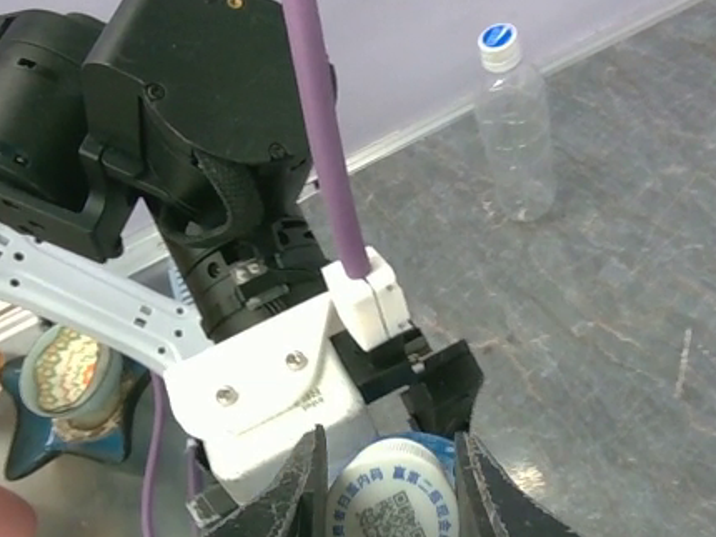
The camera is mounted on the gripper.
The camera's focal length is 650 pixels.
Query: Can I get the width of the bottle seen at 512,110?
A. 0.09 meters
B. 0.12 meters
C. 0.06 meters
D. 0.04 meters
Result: C. 0.06 meters
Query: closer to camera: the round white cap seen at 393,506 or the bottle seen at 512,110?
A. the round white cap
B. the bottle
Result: A. the round white cap
